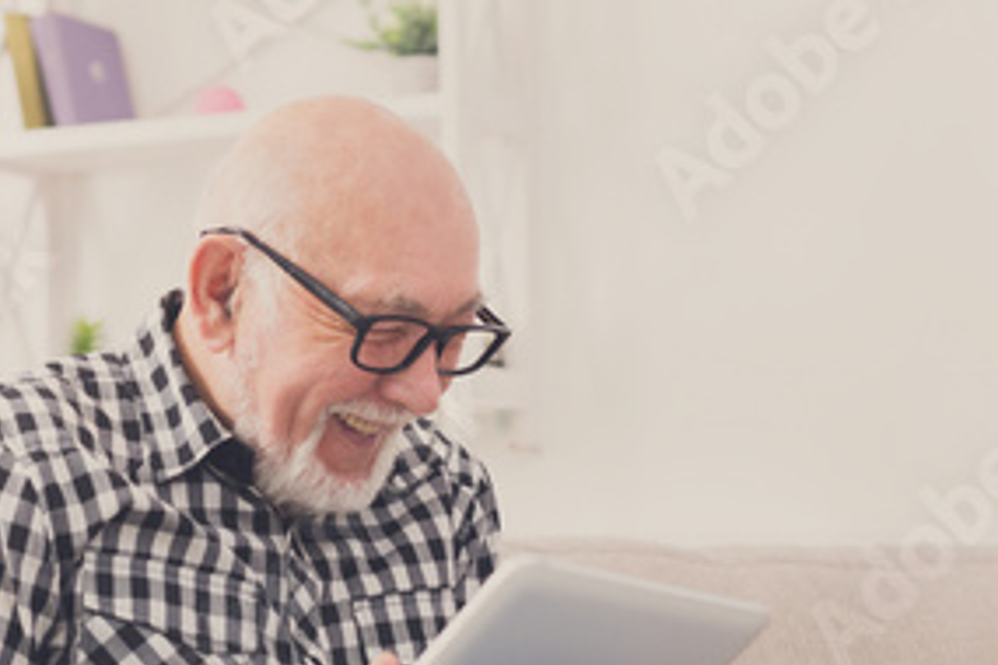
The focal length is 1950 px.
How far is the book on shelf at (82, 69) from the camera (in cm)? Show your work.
Edges: (65, 14), (91, 124)
Actual size ~ 17.4 cm
Size in pixels = sqrt((91 - 65)**2 + (124 - 14)**2) = 113 px
Distance from the camera = focal length * actual size / size in pixels = 1950 * 17.4 / 113 = 300.3 cm
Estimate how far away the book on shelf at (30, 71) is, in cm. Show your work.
Edges: (12, 11), (38, 129)
Actual size ~ 18.6 cm
Size in pixels = sqrt((38 - 12)**2 + (129 - 11)**2) = 121 px
Distance from the camera = focal length * actual size / size in pixels = 1950 * 18.6 / 121 = 299.8 cm
